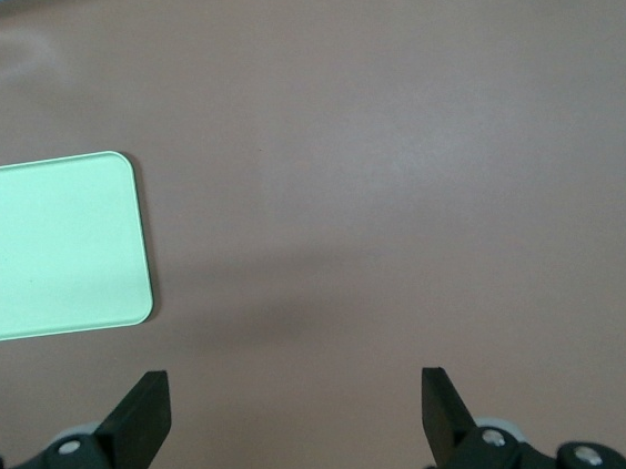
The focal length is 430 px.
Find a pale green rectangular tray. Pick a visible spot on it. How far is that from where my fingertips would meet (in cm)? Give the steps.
Where the fingertips would meet: at (296, 375), depth ~ 16.4 cm
Pale green rectangular tray: at (57, 256), depth ~ 65.4 cm
Forward = object depth - fingertip depth = 65.4 - 16.4 = 49.0 cm
Right of the fingertips ~ -40.0 cm
Down from the fingertips ~ -0.2 cm
Total distance = sqrt(forward**2 + right**2 + down**2) = sqrt(49.0**2 + (-40.0)**2 + (-0.2)**2) = 63.3 cm
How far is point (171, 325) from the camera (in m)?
0.657
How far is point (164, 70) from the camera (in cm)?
63.6
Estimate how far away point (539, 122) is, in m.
0.613
